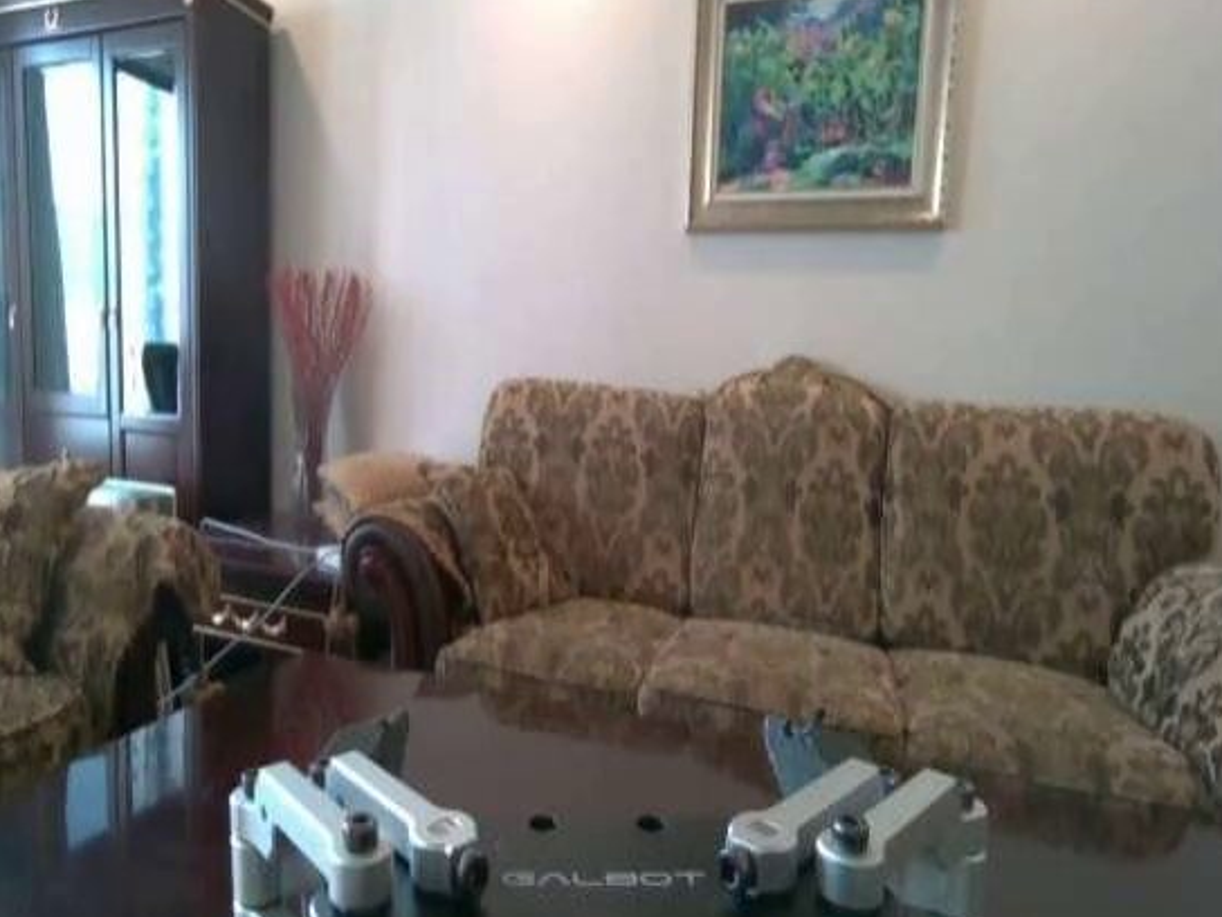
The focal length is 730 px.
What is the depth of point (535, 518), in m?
2.42
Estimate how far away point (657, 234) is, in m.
2.61
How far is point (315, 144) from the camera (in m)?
3.09
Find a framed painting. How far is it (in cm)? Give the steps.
Pixel: (827, 43)
Edges: (697, 86), (951, 86)
Apparent span = 951 - 697 = 254 px
Actual span ≈ 77.8 cm
Distance = focal length * actual span / apparent span = 730 * 77.8 / 254 = 223.6 cm
